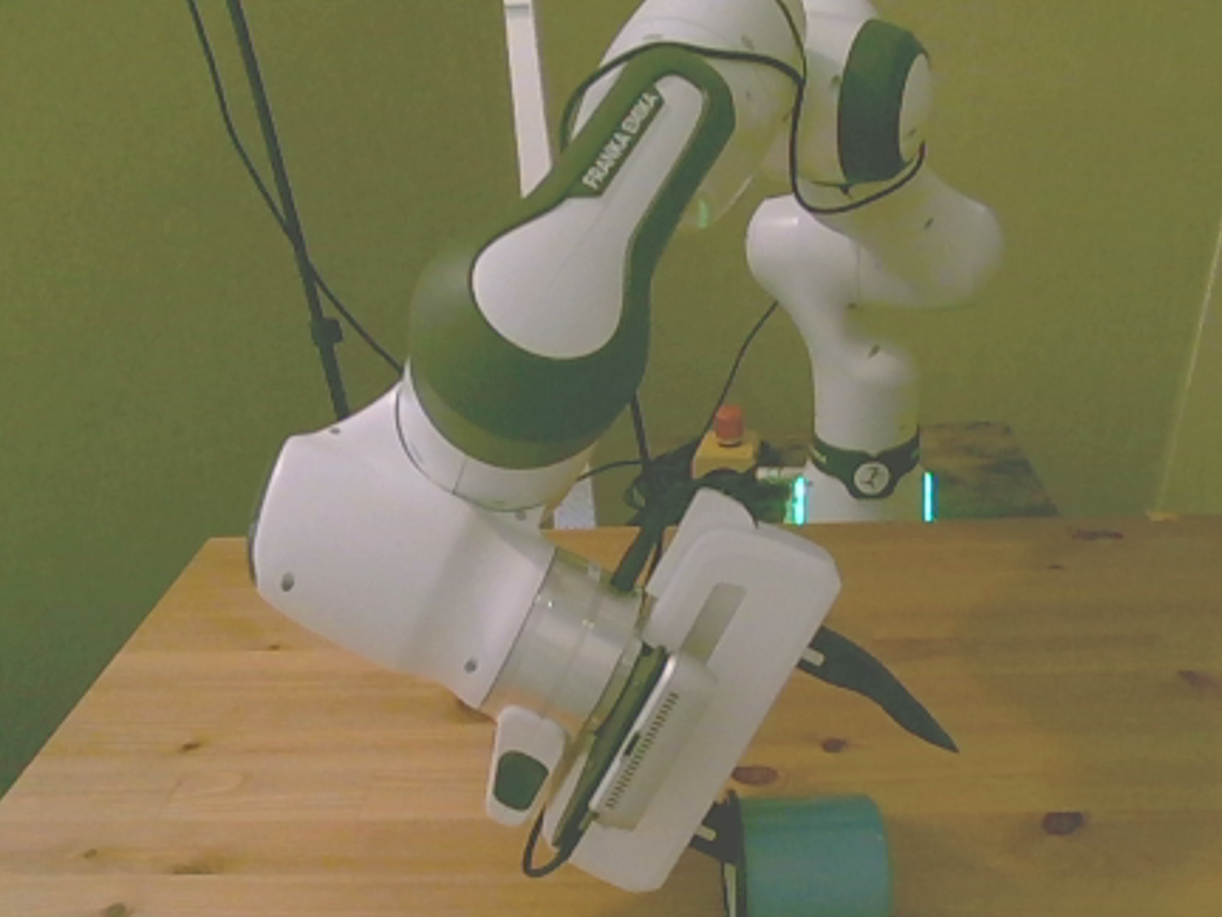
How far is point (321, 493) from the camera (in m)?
0.48
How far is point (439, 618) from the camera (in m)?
0.49
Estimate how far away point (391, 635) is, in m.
0.49
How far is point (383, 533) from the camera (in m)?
0.48
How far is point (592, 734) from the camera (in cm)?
53.5
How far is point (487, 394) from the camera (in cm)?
44.5
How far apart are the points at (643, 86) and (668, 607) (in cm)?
25.8
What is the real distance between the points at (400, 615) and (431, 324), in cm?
12.5
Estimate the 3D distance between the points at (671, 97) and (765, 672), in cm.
28.9
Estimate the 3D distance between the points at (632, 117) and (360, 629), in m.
0.27
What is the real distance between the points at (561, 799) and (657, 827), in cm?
5.2
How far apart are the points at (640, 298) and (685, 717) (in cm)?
19.6
